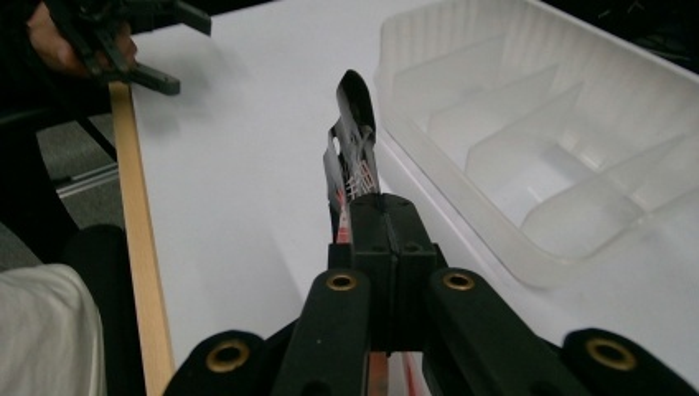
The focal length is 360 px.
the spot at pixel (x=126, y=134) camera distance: 37.2 cm
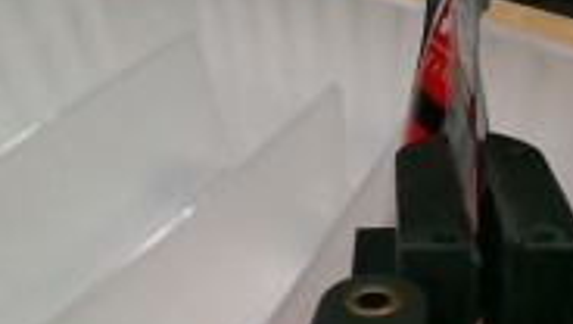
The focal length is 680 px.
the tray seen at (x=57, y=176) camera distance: 21.8 cm
